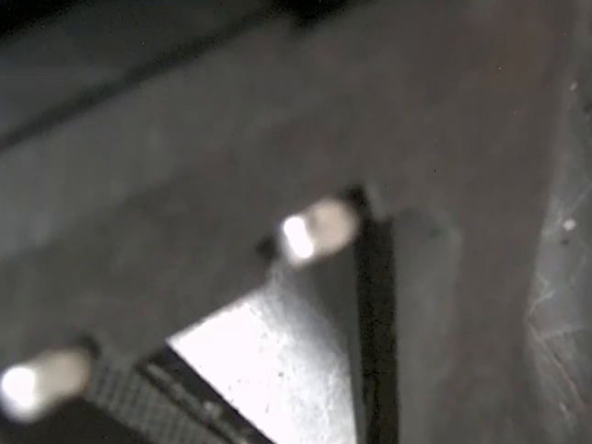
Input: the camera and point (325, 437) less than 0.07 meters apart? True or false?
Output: false
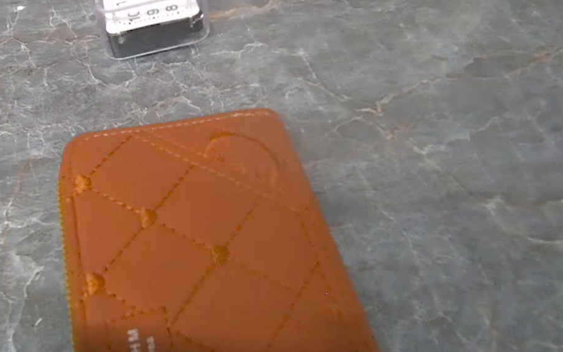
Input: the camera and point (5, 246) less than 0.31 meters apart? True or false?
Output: true
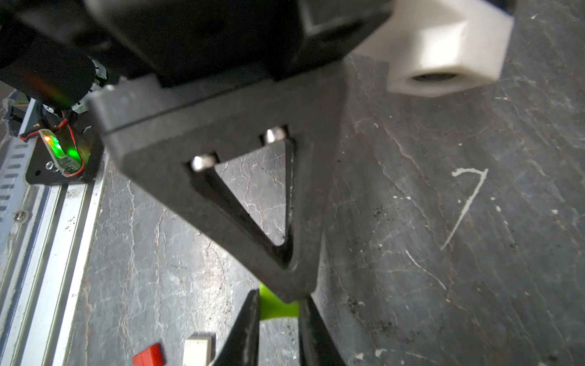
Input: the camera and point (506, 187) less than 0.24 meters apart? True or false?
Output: true
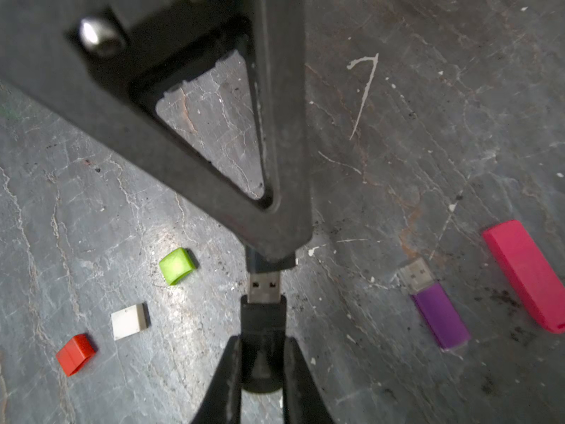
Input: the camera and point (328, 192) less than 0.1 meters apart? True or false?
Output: false
